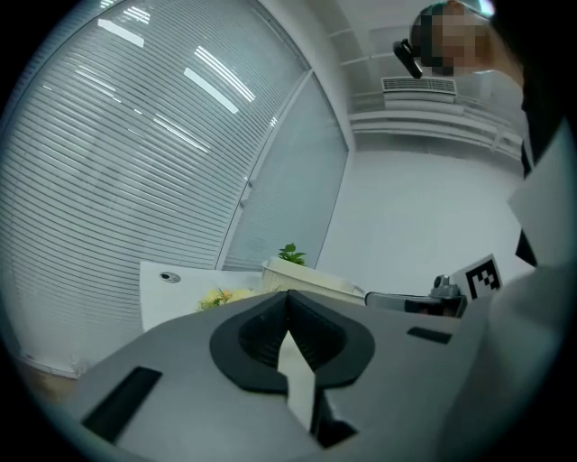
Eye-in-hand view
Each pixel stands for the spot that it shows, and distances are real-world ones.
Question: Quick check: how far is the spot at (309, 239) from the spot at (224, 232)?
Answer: 77.9 centimetres

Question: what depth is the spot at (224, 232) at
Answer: 57.0 centimetres

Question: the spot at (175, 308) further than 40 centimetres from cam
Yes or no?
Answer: No

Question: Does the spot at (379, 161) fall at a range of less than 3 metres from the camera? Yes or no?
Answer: Yes

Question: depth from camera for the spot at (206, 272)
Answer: 48.2 centimetres

